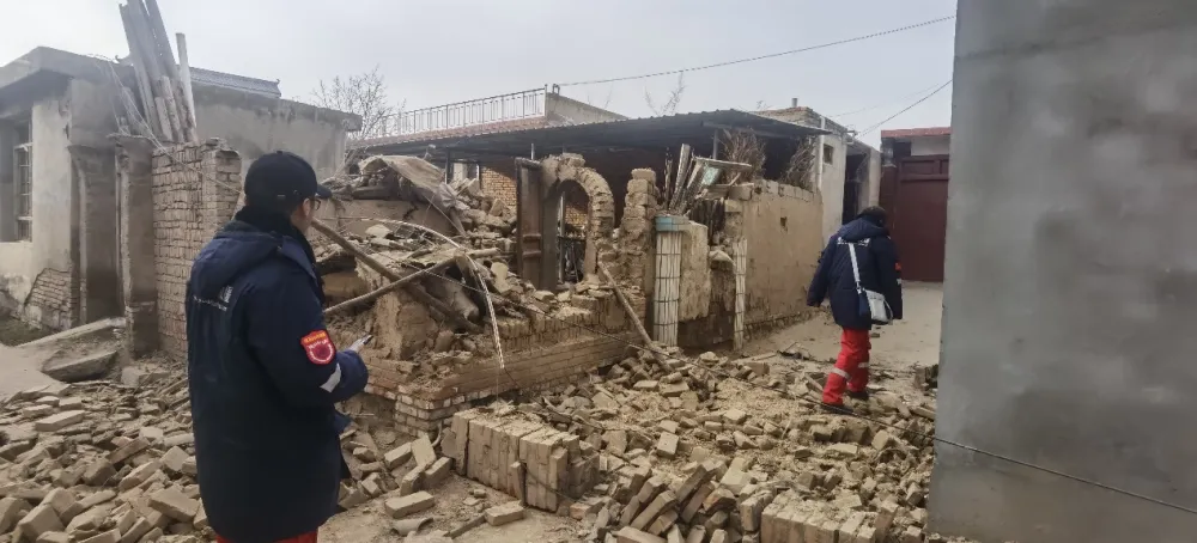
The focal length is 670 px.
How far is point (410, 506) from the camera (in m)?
4.23
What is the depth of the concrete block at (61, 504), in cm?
397.3
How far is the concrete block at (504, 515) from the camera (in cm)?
420.3
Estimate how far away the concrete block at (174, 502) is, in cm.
387.9
